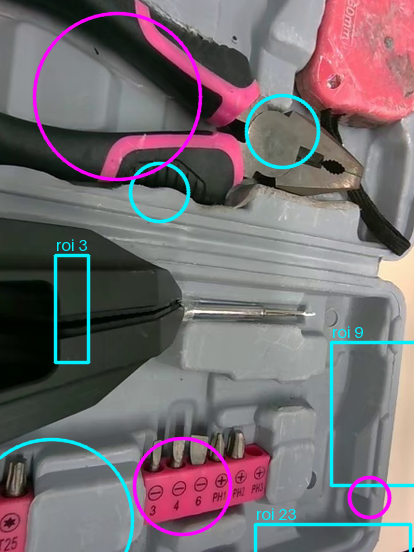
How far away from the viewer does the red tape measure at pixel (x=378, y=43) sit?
approximately 14 centimeters

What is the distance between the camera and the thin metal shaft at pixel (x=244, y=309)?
approximately 12 centimeters

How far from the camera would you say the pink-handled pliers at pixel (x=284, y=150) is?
approximately 13 centimeters

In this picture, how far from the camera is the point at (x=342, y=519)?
approximately 16 centimeters

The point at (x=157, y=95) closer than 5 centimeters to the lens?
no

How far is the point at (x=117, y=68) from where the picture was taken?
approximately 11 centimeters

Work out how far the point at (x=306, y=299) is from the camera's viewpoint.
approximately 14 centimeters

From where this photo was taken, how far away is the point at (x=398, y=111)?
approximately 14 centimeters

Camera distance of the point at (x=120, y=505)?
approximately 10 centimeters

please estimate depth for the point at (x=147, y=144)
approximately 10 centimeters

